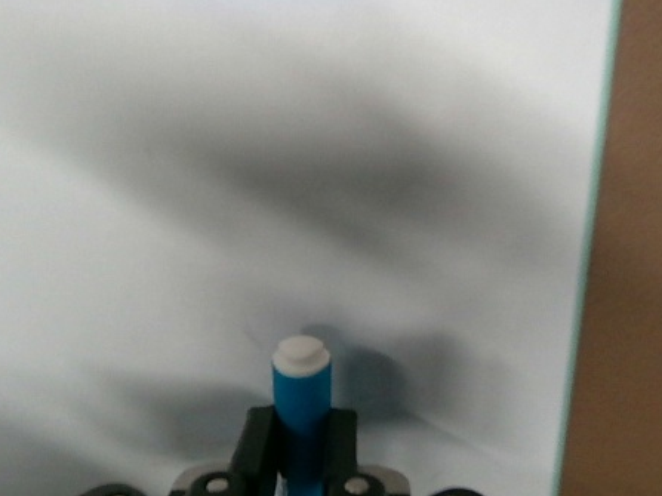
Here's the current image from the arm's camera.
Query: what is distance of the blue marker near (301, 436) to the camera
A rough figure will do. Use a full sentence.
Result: Relative to the camera, the blue marker near (301, 436) sits at a depth of 15 cm.
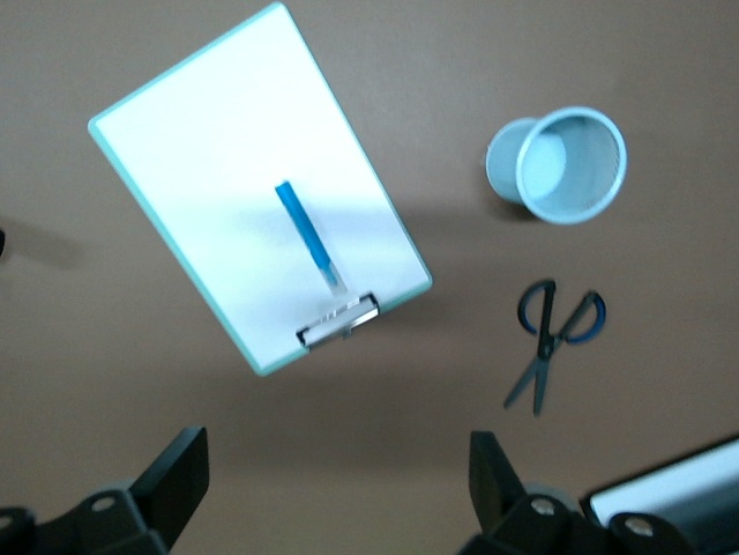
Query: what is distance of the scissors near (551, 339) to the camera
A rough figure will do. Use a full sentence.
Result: Relative to the camera, the scissors near (551, 339) sits at a depth of 50 cm.
